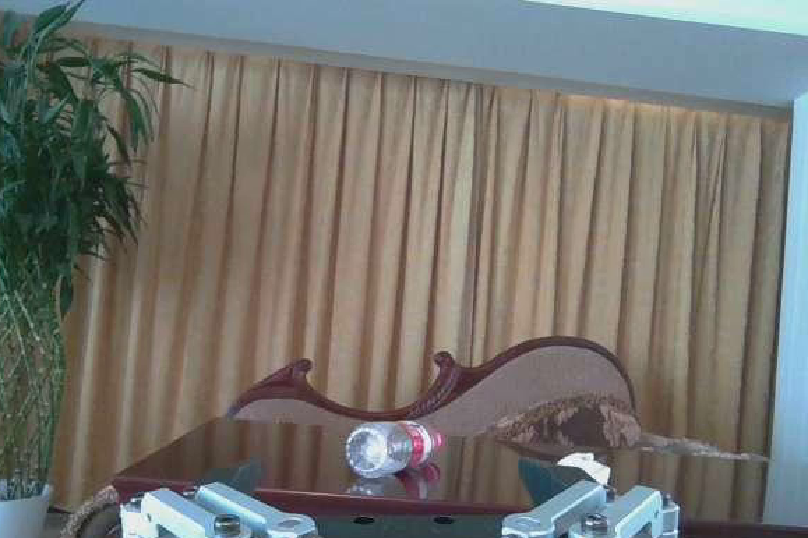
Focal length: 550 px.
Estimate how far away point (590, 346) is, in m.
2.272
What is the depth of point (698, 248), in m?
2.910
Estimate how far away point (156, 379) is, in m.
2.688
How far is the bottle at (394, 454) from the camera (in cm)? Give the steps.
Actual size: about 5.7 cm
Endpoints: (393, 423), (395, 471)
Apparent size = sqrt((395 - 393)^2 + (471 - 423)^2) = 48 px
Distance from the camera = focal length * actual size / apparent size = 550 * 5.7 / 48 = 65.3 cm
